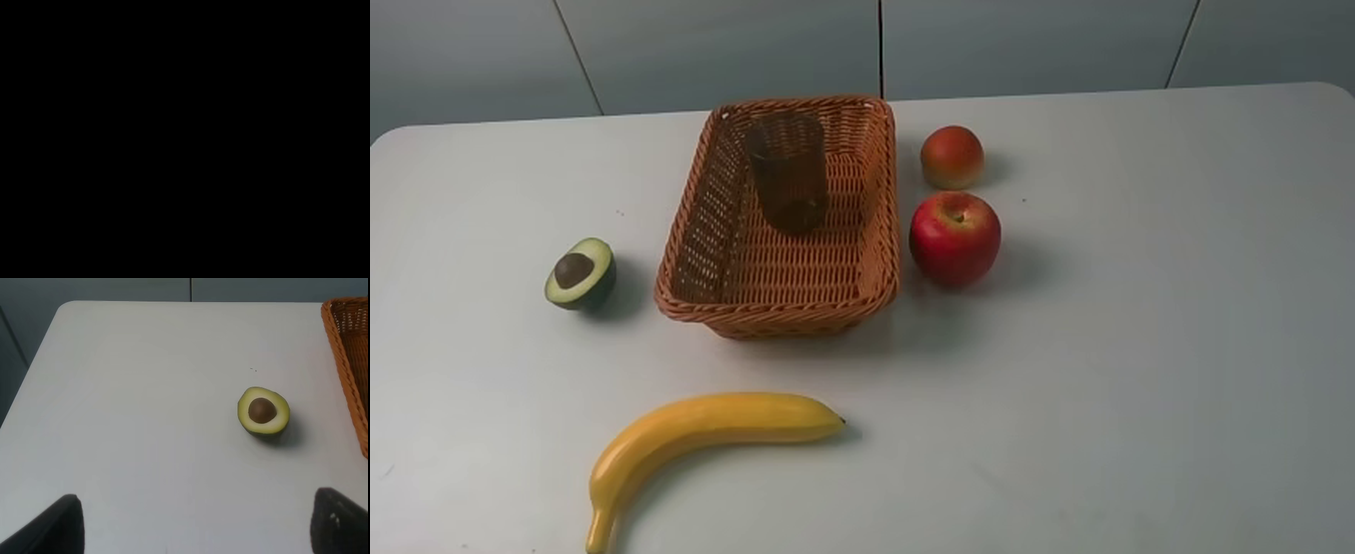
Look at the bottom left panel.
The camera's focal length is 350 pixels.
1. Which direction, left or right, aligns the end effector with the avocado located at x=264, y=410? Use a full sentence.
The side of the gripper that the avocado located at x=264, y=410 is on is the right.
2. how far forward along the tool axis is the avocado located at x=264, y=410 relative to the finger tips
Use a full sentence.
Depth-wise, along the approach, the avocado located at x=264, y=410 lies in front of the fingers by 0.279 meters.
